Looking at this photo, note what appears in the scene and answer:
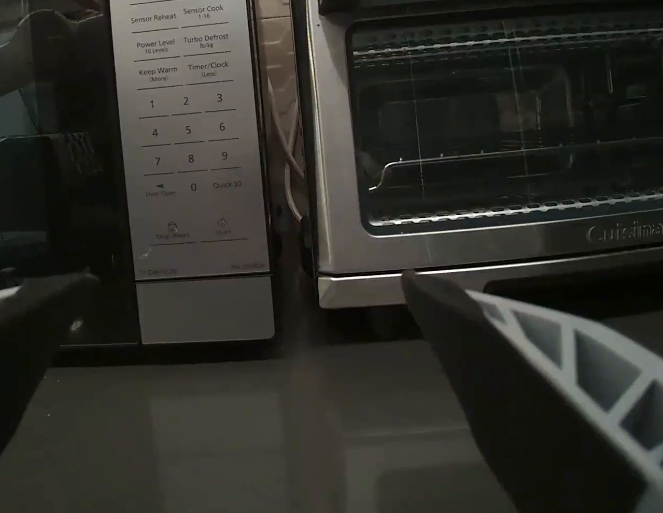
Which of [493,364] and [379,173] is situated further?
[379,173]

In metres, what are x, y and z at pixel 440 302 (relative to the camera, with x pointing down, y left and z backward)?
(0.009, -0.021, -0.103)

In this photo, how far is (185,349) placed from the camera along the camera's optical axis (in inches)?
12.97

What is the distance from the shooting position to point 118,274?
1.001ft

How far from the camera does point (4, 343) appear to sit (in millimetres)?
78

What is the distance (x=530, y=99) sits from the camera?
31.0cm

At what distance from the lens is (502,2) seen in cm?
28.9

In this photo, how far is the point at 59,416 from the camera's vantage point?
10.50 inches

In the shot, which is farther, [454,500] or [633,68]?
[633,68]

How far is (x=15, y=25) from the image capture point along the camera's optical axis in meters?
0.261

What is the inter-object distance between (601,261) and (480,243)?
0.076 metres

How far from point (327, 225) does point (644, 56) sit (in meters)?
0.229

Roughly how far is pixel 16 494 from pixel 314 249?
20.5 cm

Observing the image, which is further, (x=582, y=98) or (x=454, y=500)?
(x=582, y=98)

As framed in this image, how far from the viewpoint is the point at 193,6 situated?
0.270 meters

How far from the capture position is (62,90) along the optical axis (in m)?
0.274

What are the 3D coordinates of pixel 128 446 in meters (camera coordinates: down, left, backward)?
(0.096, 0.096, -0.245)

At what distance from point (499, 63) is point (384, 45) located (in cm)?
7.1

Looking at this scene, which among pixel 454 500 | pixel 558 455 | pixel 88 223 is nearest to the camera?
pixel 558 455

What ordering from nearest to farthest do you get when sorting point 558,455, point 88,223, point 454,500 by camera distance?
point 558,455
point 454,500
point 88,223

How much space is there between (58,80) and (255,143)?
0.425ft

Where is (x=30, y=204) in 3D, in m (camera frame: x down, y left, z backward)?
(-0.027, 0.187, -0.289)

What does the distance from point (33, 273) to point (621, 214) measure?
0.367m
